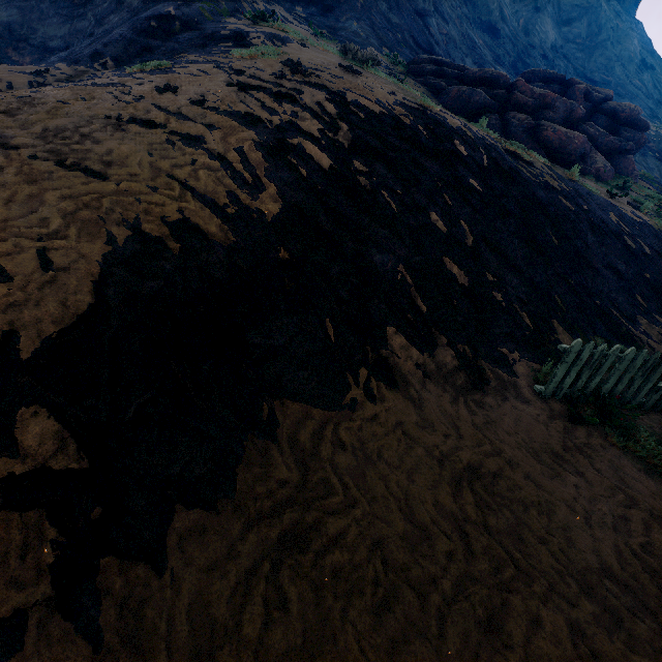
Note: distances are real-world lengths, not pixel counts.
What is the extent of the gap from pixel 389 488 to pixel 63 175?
14.4 feet

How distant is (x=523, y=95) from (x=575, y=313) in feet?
45.1

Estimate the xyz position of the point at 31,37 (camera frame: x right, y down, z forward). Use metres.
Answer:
(-14.84, -14.53, 16.41)

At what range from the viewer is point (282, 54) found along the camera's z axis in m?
9.99

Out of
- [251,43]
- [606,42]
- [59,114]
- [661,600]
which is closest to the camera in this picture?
[661,600]

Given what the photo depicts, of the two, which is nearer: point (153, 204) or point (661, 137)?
point (153, 204)

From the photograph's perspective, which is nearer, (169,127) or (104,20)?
(169,127)

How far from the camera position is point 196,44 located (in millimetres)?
11523

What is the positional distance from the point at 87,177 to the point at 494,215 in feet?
25.4

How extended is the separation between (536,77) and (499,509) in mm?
26810

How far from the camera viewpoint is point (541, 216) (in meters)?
8.76

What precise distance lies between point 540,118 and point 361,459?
19.2 metres

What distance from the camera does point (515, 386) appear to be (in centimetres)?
500

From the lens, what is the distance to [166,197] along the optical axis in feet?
11.9

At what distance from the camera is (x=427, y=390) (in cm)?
423

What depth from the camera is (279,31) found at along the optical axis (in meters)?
12.7

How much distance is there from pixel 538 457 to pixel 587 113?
2315 cm

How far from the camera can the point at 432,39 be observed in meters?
24.1

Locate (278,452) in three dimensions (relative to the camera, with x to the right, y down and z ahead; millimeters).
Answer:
(-470, 1094, 2979)

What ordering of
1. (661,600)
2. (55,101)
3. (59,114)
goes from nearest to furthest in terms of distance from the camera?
(661,600) → (59,114) → (55,101)

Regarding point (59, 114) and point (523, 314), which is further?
point (523, 314)

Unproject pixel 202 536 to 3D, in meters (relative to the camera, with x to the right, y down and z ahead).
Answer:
(-0.85, 1.36, 2.20)

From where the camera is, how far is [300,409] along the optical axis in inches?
134
